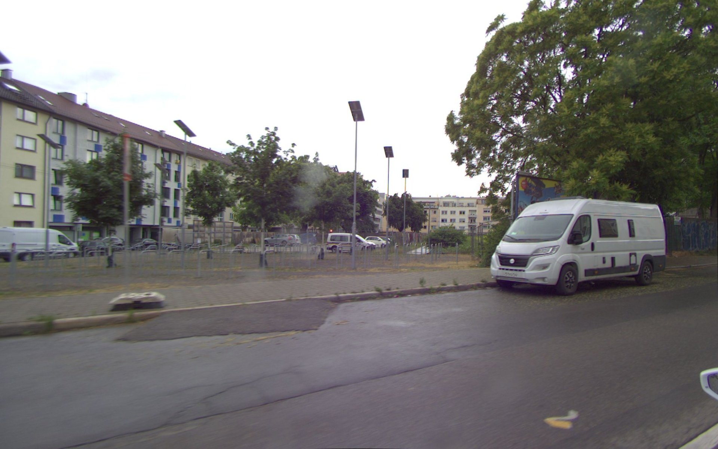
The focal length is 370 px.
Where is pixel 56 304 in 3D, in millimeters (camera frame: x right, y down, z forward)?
(-6052, 1473, 7303)

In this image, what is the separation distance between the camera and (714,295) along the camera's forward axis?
8.83m

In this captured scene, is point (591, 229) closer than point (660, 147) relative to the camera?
Yes

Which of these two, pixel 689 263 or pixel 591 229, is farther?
pixel 689 263

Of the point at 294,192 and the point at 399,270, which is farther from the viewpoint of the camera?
the point at 294,192

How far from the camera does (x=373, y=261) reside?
1781 centimetres

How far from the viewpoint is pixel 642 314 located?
6907 mm

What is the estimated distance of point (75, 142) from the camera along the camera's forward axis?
138 ft

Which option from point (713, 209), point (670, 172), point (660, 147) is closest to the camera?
point (660, 147)

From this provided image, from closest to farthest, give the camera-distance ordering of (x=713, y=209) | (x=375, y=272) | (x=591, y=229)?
(x=591, y=229), (x=375, y=272), (x=713, y=209)

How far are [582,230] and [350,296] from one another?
6.51 m

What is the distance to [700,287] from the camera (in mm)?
9949

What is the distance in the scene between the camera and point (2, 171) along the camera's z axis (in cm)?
3552

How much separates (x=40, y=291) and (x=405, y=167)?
2432 cm

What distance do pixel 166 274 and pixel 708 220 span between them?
33.3m

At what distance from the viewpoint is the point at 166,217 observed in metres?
56.1

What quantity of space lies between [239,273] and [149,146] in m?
47.4

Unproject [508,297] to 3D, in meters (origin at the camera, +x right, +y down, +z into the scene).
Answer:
(3.60, 1.65, 9.02)

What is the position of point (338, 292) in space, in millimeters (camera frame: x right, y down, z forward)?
(-542, 1467, 8559)

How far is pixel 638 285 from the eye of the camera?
10.4 metres

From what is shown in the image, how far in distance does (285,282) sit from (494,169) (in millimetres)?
11299

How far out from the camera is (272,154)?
50.6ft

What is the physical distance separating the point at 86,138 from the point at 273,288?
47306 millimetres
